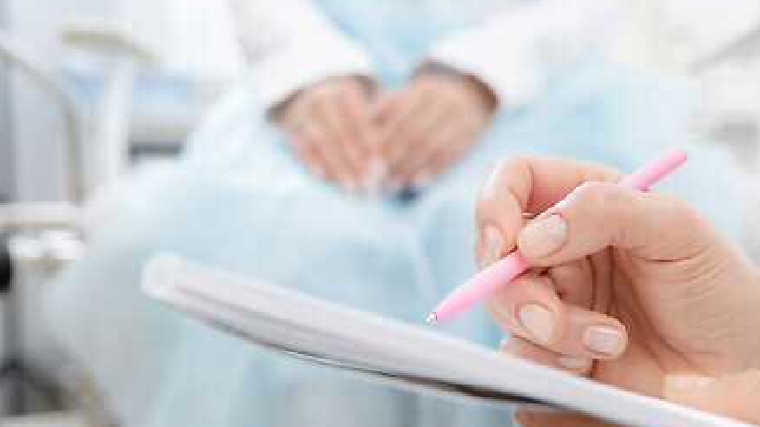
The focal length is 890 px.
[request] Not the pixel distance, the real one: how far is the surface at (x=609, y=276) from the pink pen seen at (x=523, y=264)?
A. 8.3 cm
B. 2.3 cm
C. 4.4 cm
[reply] A
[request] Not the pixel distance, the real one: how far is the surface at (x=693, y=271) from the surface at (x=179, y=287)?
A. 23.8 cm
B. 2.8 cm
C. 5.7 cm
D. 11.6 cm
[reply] A
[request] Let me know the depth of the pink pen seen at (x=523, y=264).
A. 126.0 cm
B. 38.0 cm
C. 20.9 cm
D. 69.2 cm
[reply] B
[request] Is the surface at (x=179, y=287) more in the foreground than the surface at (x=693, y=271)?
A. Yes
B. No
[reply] A
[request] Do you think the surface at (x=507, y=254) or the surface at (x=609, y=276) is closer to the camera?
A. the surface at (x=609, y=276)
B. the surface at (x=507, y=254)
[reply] B
